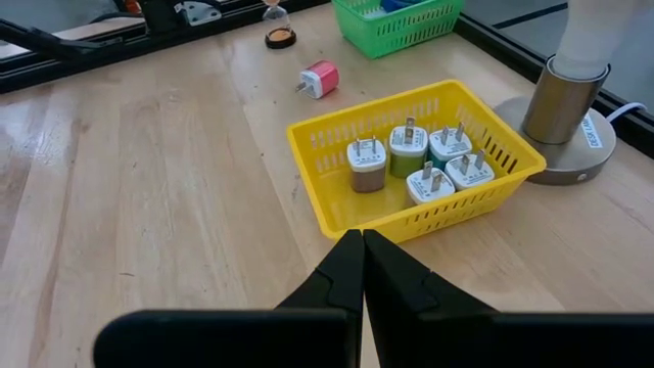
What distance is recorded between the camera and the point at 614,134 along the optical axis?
26.8 centimetres

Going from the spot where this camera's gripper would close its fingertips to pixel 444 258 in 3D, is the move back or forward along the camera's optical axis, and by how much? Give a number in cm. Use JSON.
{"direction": "forward", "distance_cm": 13.0}

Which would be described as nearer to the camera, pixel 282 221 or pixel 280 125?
pixel 282 221

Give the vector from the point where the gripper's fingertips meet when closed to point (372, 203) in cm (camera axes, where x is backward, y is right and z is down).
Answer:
(-16.6, 2.5, -0.3)

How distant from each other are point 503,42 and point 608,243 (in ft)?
0.84

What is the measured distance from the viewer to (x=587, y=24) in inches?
7.94

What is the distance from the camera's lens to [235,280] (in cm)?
24.5

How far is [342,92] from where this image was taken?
1.254 feet

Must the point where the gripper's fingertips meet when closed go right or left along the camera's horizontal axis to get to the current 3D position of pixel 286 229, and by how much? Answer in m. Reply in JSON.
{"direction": "left", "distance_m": 0.045}

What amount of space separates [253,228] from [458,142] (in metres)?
0.18

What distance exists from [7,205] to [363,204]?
34.5 cm

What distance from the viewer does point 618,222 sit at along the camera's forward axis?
0.24 m

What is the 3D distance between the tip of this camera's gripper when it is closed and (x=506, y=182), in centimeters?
14.3

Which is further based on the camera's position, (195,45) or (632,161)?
(195,45)

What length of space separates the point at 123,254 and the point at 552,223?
340mm

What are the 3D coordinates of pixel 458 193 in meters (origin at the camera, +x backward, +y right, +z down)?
(-0.207, 0.081, 0.005)

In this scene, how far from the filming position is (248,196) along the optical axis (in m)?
0.30

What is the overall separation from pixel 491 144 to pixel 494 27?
24.1cm

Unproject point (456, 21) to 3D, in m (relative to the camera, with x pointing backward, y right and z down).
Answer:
(-0.431, 0.166, -0.214)

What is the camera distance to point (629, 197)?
0.835ft

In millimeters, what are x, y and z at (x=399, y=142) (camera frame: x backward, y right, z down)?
(-266, 56, -34)

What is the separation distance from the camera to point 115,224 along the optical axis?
0.955ft

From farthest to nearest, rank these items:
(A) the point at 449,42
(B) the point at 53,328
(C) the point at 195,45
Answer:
(C) the point at 195,45 → (A) the point at 449,42 → (B) the point at 53,328

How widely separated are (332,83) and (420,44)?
14.8 centimetres

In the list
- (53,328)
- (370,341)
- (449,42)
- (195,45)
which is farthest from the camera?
(195,45)

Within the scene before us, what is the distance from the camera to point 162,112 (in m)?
0.39
